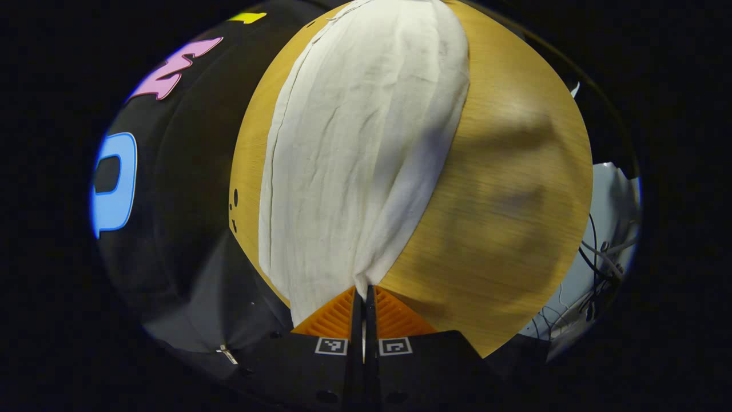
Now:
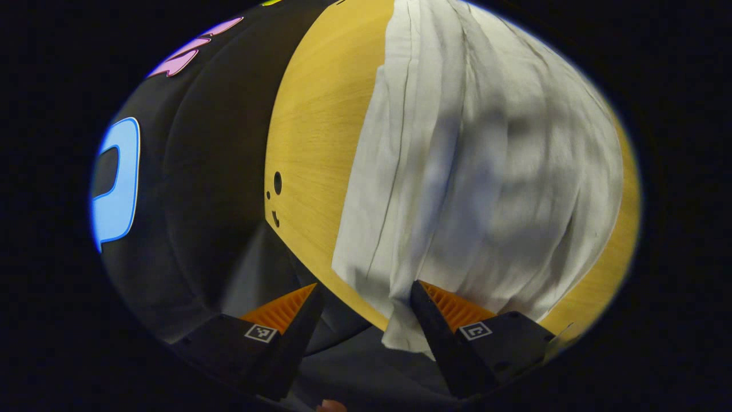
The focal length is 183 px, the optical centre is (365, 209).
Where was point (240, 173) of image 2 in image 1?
[212, 189]
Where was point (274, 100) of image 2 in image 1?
[238, 134]
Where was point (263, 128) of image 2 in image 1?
[229, 156]
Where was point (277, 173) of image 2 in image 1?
[235, 190]
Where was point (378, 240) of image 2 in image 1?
[264, 228]
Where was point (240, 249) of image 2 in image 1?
[209, 247]
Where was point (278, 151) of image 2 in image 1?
[238, 173]
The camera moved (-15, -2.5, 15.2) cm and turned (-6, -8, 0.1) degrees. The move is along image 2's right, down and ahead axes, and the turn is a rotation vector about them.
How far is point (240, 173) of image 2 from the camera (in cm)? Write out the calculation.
Match in image 1: (212, 189)
Lens distortion: too large to triangulate
Depth by eye ≈ 39.7 cm
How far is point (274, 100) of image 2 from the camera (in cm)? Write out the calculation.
Match in image 1: (238, 134)
Lens distortion: too large to triangulate
Depth by eye ≈ 39.5 cm
